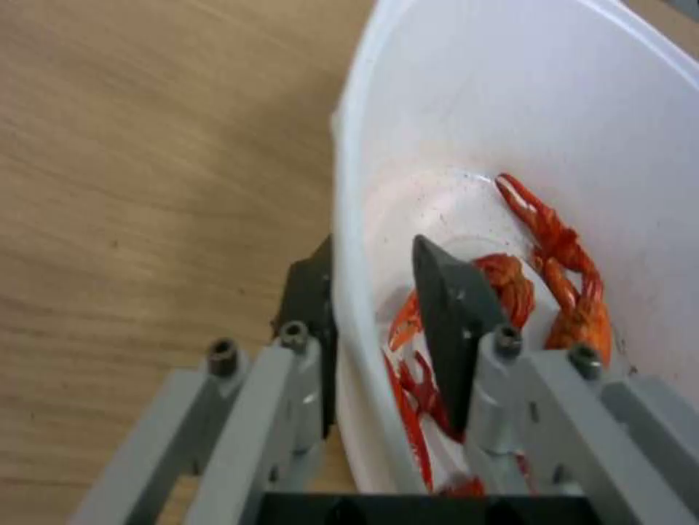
Quick one: depth of pixel (x=544, y=337)? Tell me briefly.
0.187 meters, roughly.

Quick one: how much further out is pixel (x=328, y=189) than pixel (x=384, y=292)? Tell me briefly.
About 0.032 meters.

depth from camera for pixel (x=397, y=356)
Tell me briefly.
I'd estimate 0.161 meters.

What's the depth to pixel (x=649, y=42)? Tell me briefly.
0.158 meters or so.

How far is pixel (x=65, y=154) from me, looking through this camera? Tell me briefly.
Depth: 0.165 meters.

